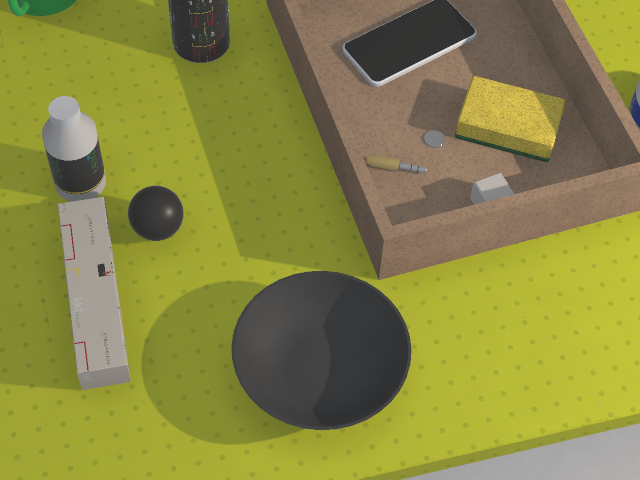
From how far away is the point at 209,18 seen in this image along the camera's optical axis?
4.535 ft

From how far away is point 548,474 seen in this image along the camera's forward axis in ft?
7.147

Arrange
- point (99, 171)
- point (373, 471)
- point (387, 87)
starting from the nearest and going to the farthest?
point (373, 471) < point (99, 171) < point (387, 87)

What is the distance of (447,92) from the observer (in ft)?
4.679

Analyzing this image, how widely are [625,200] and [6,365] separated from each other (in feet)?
2.135

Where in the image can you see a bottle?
[73,151]

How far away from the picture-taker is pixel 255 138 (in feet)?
4.552

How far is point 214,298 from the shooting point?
127.5 centimetres

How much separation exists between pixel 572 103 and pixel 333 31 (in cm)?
28.7

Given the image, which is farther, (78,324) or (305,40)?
(305,40)

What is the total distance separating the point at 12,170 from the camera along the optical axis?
4.448 ft

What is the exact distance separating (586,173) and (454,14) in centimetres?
25.8

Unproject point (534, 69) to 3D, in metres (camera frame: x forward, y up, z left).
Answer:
(1.448, 0.195, -0.246)

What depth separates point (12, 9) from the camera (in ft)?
4.656

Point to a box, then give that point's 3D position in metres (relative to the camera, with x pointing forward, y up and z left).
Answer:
(93, 294), at (1.232, -0.053, 0.221)

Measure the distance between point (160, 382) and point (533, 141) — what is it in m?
0.472

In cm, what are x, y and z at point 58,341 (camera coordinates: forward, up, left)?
(124.4, -10.0, 25.7)

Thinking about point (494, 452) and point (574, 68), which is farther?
point (574, 68)

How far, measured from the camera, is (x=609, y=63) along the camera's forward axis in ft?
4.790
